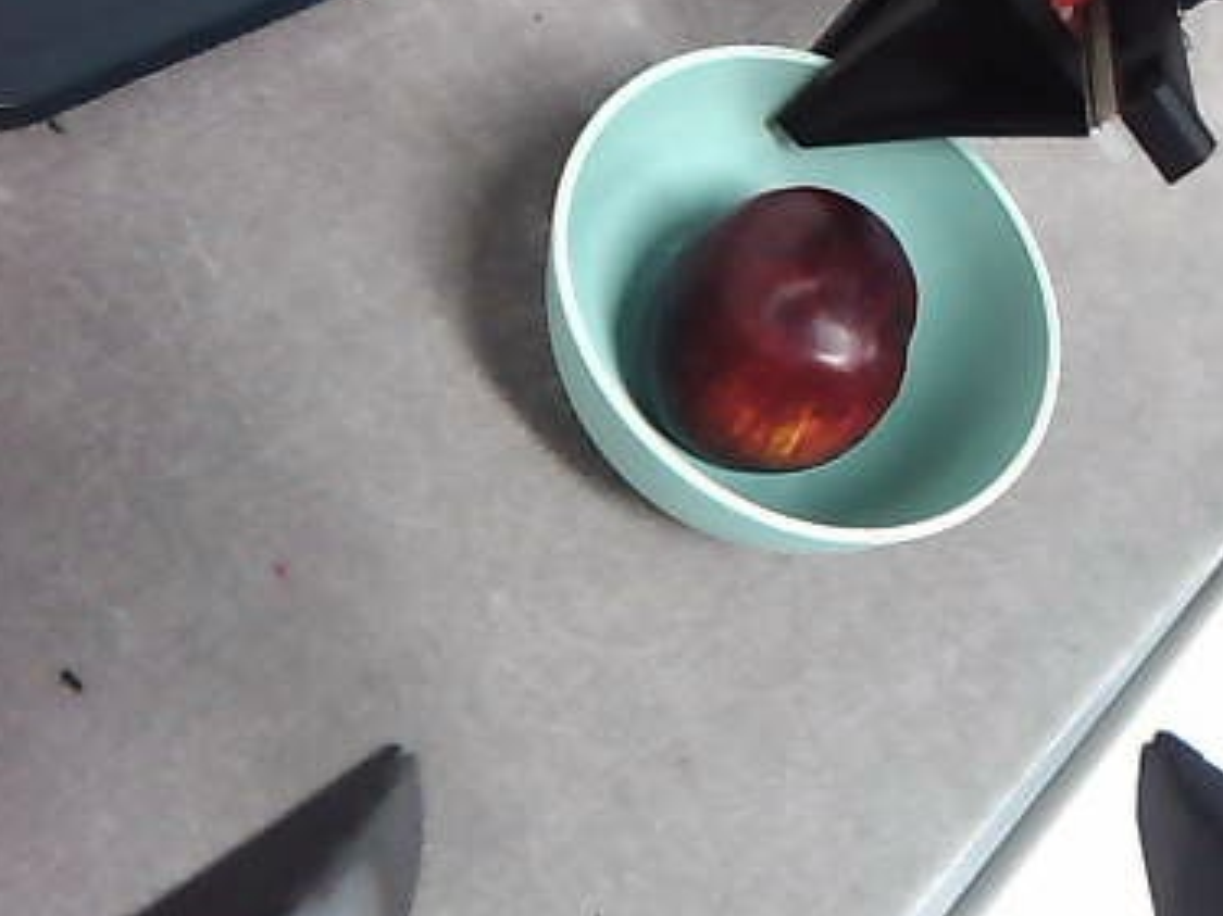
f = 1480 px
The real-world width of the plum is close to 5 centimeters.
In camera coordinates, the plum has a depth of 31 centimeters.
